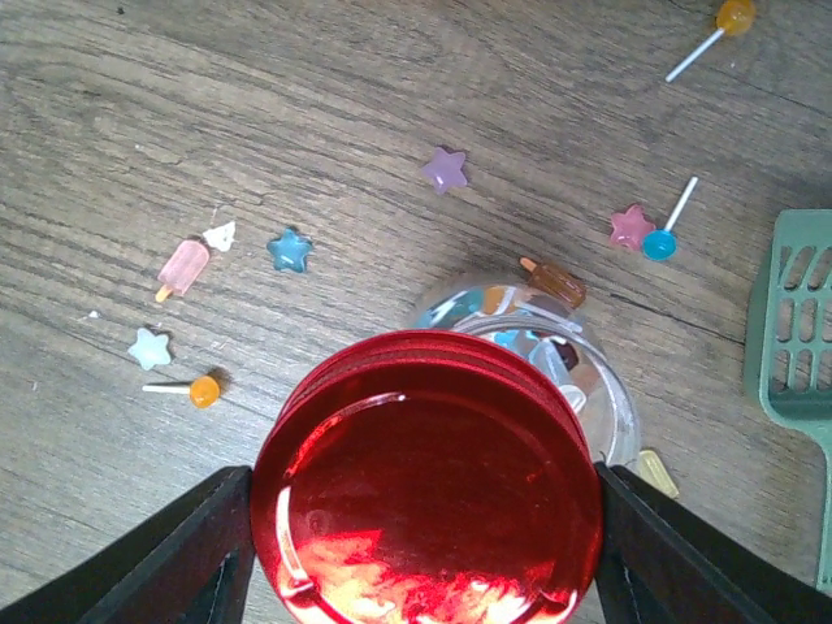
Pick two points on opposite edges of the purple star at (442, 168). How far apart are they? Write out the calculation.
Real size ≈ 1.9 cm
Opposite edges: (441, 148), (445, 189)
Apparent size = √((445 − 441)² + (189 − 148)²) = 41 px
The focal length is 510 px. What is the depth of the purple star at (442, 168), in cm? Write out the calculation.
Depth = focal length × real size ÷ apparent size = 510 × 1.9 ÷ 41 = 23.6 cm
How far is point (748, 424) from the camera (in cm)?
25.1
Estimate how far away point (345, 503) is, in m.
0.086
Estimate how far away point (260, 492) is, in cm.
8.8
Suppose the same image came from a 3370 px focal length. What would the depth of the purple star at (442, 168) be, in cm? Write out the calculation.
Depth = focal length × real size ÷ apparent size = 3370 × 1.9 ÷ 41 = 156.2 cm
